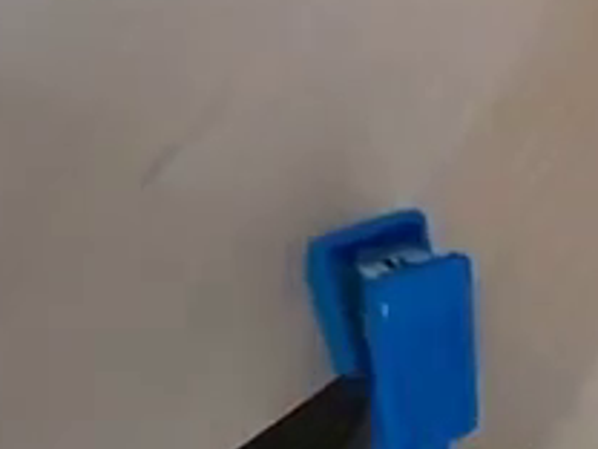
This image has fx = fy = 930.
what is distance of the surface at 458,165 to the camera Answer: 16.0 centimeters
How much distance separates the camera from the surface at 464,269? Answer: 13.4 centimeters
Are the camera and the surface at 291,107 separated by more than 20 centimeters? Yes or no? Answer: No
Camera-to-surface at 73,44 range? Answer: 14.2 centimeters
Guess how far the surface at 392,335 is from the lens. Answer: 13.5 centimeters
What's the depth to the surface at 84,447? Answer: 14.6 centimeters
